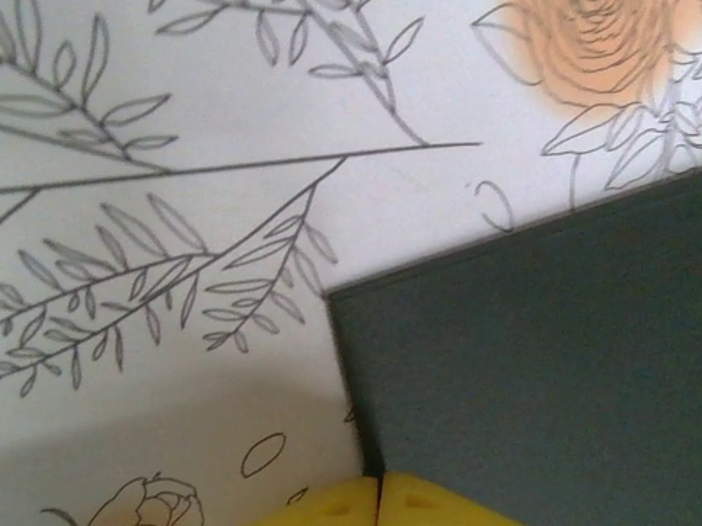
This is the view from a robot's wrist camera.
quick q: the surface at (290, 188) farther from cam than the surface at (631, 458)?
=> no
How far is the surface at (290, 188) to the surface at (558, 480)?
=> 8.1 cm
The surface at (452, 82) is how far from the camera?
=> 9.0 cm
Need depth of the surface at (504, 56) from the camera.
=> 9.3 cm
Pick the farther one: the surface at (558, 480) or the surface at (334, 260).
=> the surface at (558, 480)
